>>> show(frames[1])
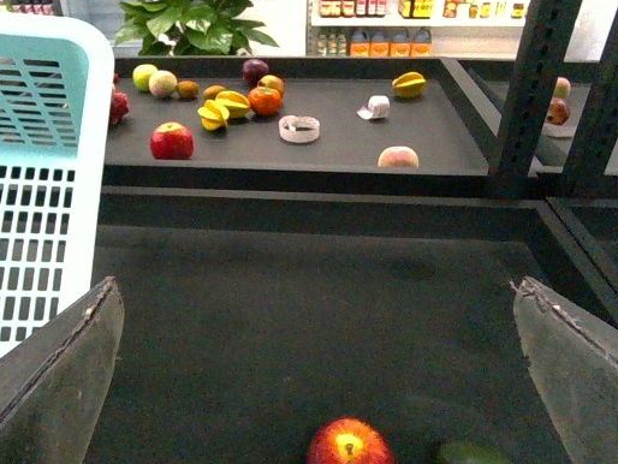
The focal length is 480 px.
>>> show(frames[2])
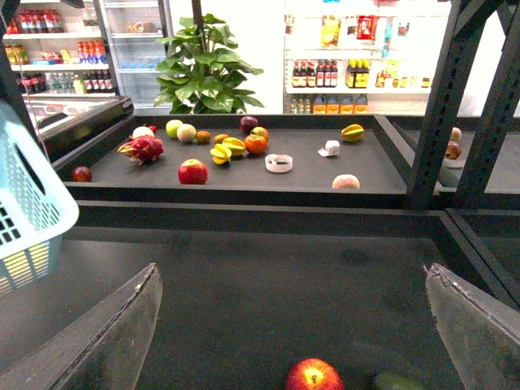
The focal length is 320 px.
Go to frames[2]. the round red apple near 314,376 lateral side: right
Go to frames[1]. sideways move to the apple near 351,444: right 2.7 inches
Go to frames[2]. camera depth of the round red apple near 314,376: 17.2 inches
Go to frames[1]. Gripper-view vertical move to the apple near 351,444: down
